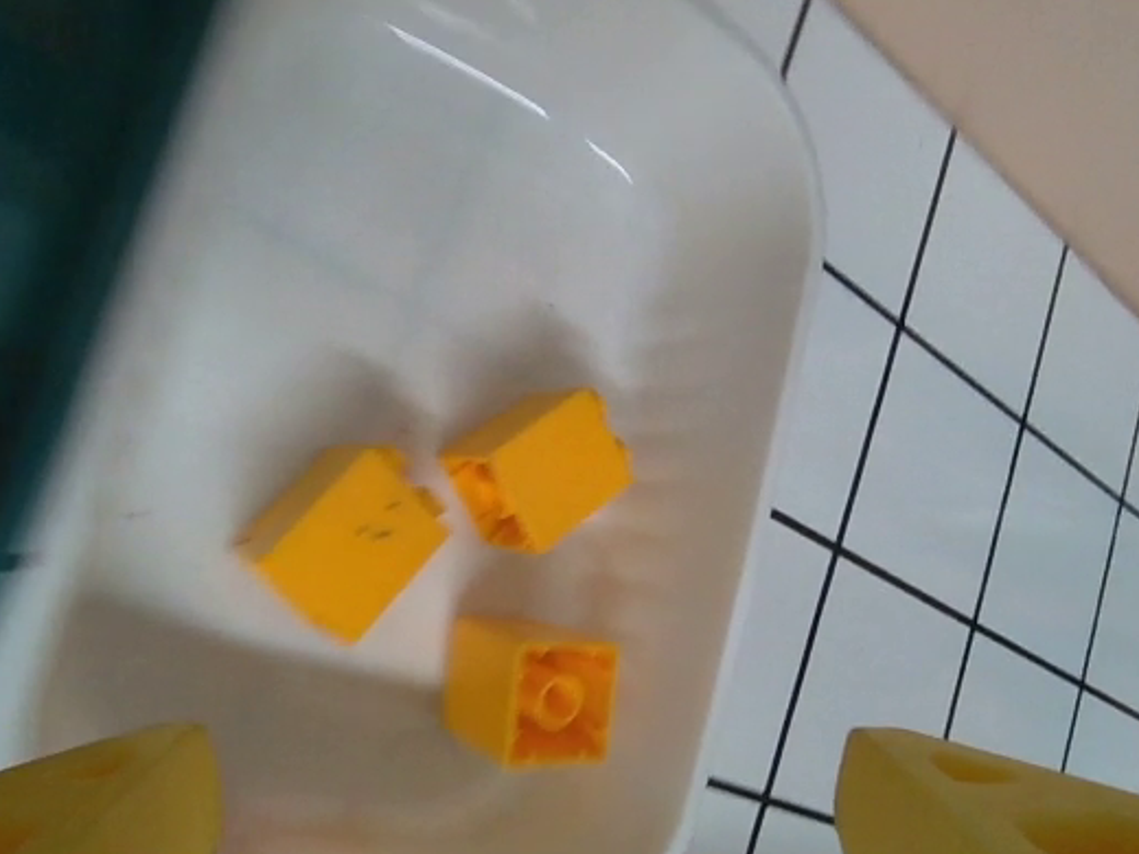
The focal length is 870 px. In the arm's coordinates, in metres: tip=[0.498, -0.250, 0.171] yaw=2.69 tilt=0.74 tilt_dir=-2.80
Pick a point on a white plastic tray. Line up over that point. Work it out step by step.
White plastic tray: pixel (542, 187)
Where the gripper would land: (208, 607)
Error right in the image ≈ 0.096 m
Error up in the image ≈ 0.123 m
Image right, in the arm's axes = (cos(yaw), sin(yaw)) = (cos(2.69), sin(2.69)) = (-0.900, 0.436)
Image up, in the arm's axes = (-sin(yaw), cos(yaw)) = (-0.436, -0.900)
Move = error right * image right + error up * image up = 0.096 * (-0.900, 0.436) + 0.123 * (-0.436, -0.900) = (-0.140, -0.069) m
New position = tip + move = (0.498, -0.250) + (-0.140, -0.069) = (0.358, -0.319) m
Distance to move = sqrt((-0.140)^2 + (-0.069)^2) = 0.156 m
Lined up already (within 0.02 m)? 0.156 >= 0.02, so no
